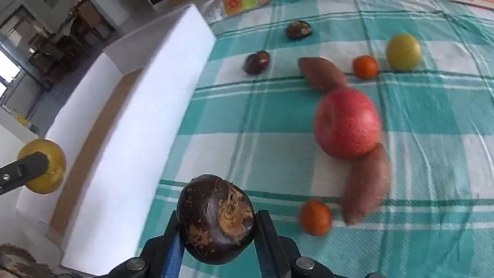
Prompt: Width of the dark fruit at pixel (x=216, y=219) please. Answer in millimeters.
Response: 33 mm

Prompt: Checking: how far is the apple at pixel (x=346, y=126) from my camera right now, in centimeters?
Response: 18.9 cm

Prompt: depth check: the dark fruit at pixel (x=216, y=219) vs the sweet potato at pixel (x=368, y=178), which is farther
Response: the sweet potato

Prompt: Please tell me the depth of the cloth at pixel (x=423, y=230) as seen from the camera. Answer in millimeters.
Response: 151 mm

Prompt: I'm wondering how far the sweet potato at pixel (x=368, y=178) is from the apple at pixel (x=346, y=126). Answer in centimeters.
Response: 4.8 cm

